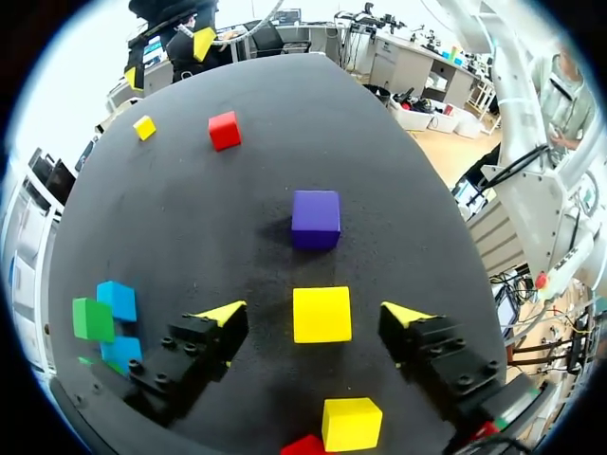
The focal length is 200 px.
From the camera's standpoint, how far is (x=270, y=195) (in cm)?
16.8

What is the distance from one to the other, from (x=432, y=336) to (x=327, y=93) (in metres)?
0.332

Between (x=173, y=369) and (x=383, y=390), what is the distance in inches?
5.14

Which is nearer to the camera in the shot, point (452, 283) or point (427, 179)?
point (452, 283)

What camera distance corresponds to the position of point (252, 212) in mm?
160

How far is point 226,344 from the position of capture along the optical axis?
7.7 centimetres

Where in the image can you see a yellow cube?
(321, 314)

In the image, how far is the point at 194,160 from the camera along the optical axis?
0.620 ft

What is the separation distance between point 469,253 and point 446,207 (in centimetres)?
5.4

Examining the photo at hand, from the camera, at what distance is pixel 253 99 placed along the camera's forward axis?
0.828 feet

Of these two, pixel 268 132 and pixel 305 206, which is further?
pixel 268 132

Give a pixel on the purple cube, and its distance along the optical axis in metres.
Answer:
[315, 218], 0.123 metres

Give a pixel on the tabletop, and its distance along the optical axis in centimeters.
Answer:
[238,238], 14.9 centimeters

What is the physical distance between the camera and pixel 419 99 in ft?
4.482

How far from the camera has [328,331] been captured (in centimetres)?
9.5

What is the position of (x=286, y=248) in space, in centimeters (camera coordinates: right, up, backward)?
(-1.9, -1.3, -14.7)

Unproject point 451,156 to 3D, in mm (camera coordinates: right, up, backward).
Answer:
(1248, 671, -1376)

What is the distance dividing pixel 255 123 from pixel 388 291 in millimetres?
235

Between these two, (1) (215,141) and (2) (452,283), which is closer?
(2) (452,283)

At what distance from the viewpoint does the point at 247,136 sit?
206mm
